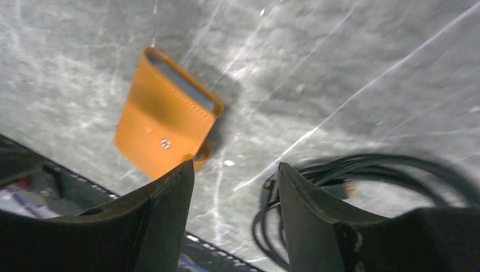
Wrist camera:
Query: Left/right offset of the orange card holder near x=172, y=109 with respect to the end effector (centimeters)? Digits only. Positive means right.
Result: -4.7
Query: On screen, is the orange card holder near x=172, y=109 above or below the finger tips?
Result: above
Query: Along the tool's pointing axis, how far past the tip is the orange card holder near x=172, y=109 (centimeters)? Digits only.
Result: 4.7
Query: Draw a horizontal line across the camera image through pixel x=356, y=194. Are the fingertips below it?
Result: no
